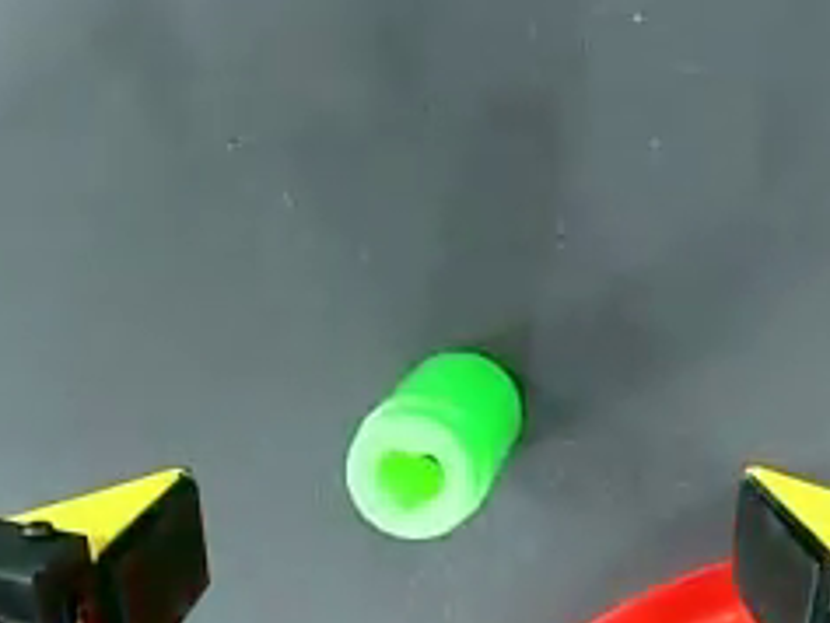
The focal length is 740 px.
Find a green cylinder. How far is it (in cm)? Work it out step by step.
Location: (432, 449)
Opposite edges: (390, 398), (484, 492)
Size in pixels = √((484 − 390)² + (492 − 398)²) = 133 px
Actual size ≈ 2.1 cm
Depth = focal length × actual size / size in pixels = 740 × 2.1 / 133 = 11.7 cm
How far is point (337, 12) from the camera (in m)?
0.171
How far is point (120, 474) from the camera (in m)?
0.175
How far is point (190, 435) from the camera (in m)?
0.172
